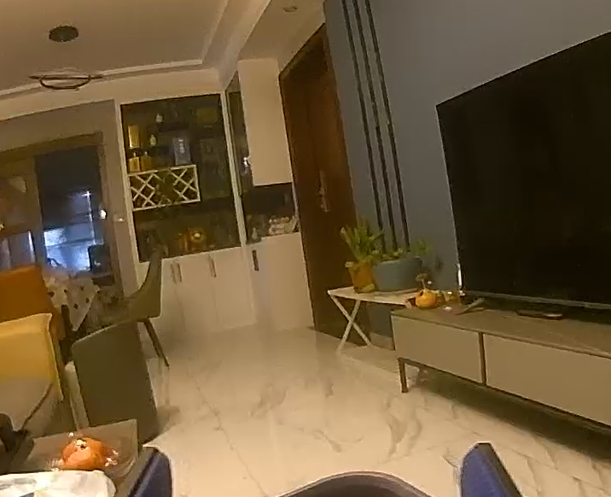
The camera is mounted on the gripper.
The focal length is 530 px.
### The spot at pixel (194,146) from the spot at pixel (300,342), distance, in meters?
2.3 metres

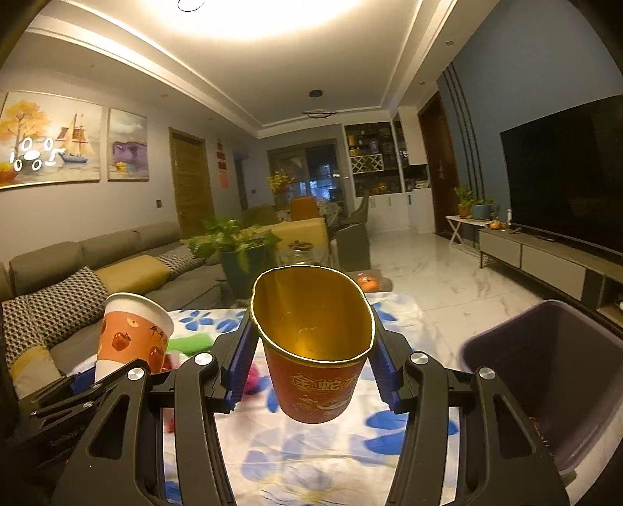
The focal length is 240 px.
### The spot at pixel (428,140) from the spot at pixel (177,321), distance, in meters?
4.4 metres

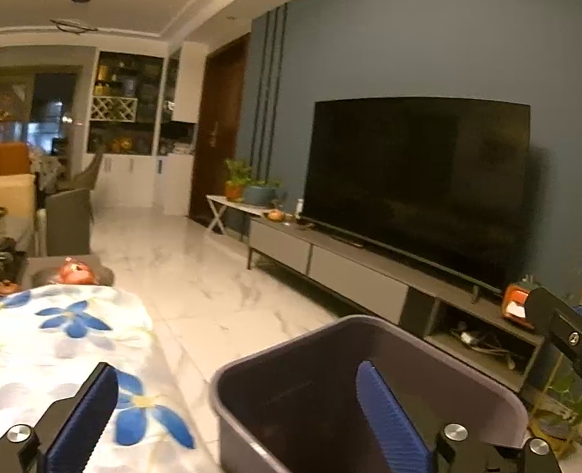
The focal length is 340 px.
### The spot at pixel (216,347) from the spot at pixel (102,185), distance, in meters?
3.8 metres

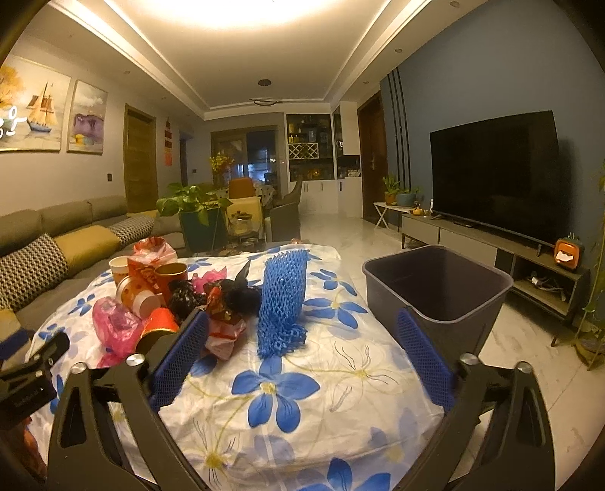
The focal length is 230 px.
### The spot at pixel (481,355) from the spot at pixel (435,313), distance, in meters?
0.7 metres

